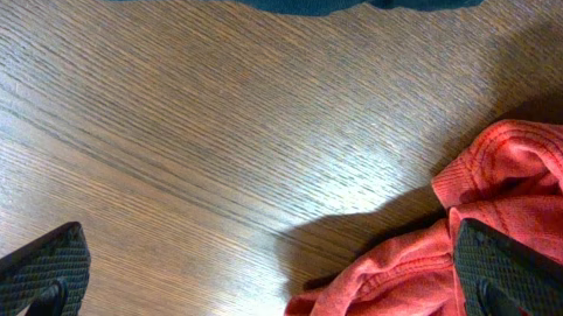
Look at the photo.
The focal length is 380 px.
How far is the wrinkled orange cloth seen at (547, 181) laterally from where the fingertips are? Reply in plain English.
The TCP must translate sideways to align with the wrinkled orange cloth, by 116 millimeters right.
Along the approach direction, how far is the wrinkled orange cloth past the fingertips? Reply in plain English.
Projected onto the approach axis, the distance from the fingertips to the wrinkled orange cloth comes to 58 millimeters.
